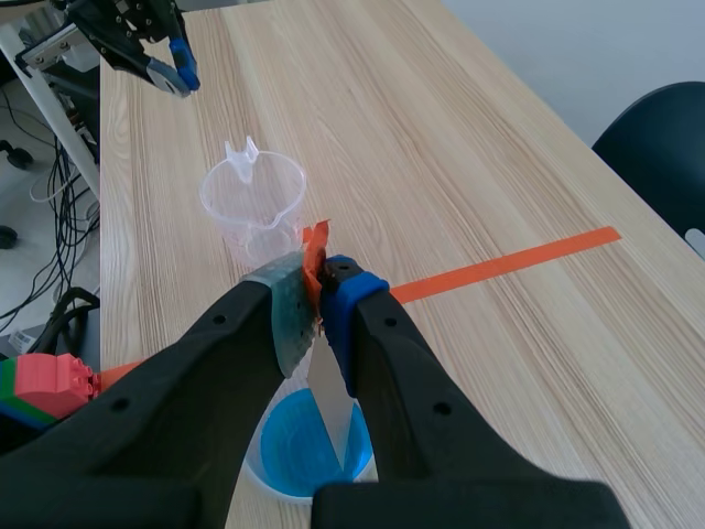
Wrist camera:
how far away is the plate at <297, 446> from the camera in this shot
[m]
It's roughly 0.323 m from the lens.
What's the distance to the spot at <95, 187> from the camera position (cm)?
The depth is 108.9 cm.
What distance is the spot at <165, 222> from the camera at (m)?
It's 0.473 m away.
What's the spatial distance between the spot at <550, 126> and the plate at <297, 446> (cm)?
51.0 cm
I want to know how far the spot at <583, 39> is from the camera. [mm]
873 mm from the camera.
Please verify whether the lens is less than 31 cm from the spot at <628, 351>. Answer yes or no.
No.
